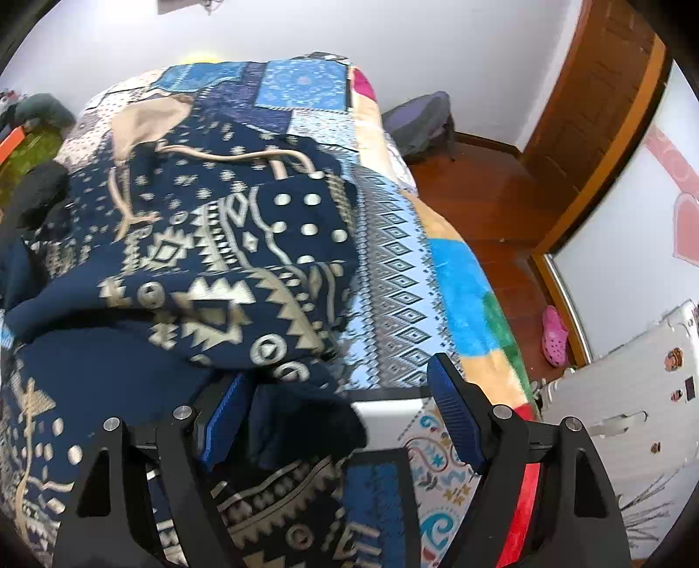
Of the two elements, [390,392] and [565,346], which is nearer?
[390,392]

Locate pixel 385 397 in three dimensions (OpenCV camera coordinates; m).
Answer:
(0.023, 0.057, 0.133)

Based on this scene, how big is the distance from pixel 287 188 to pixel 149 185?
142 millimetres

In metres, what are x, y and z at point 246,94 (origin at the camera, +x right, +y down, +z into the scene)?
(-0.199, -0.407, 0.430)

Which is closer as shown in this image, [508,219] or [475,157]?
[508,219]

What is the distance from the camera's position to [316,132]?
41.5cm

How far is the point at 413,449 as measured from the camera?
0.375 ft

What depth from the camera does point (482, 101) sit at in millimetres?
1213

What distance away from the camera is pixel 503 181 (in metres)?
1.331

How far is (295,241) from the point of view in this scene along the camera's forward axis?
0.155 m

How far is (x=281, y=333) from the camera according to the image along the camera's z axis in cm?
9.7

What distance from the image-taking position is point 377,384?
0.138 m

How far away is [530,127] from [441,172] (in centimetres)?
98.5

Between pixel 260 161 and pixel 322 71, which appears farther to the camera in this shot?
pixel 322 71

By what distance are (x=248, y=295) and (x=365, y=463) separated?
9.4cm

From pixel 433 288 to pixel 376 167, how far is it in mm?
297

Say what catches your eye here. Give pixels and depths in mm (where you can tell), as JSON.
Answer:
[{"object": "large navy hoodie", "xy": [227, 262], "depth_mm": 146}, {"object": "white suitcase", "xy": [624, 393]}, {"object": "brown wooden door", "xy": [589, 113]}, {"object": "pink shoe", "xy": [554, 336], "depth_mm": 744}, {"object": "patchwork bed cover", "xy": [393, 262], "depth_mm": 193}, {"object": "grey bag", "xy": [419, 118], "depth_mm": 1061}]

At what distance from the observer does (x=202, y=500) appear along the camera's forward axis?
0.129 ft
